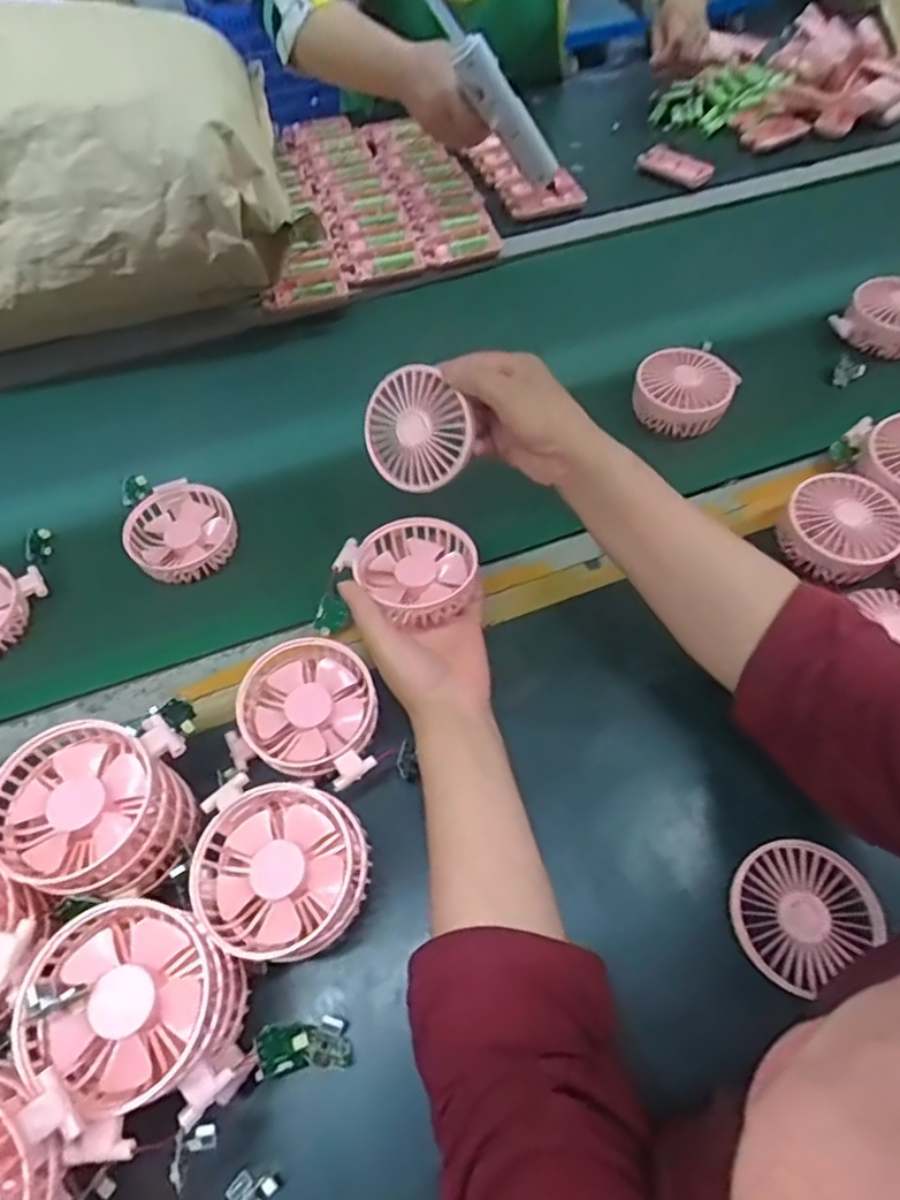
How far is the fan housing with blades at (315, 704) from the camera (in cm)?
46.6
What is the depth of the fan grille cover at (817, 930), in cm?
42.5
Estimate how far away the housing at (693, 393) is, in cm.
64.4
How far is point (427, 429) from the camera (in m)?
0.492
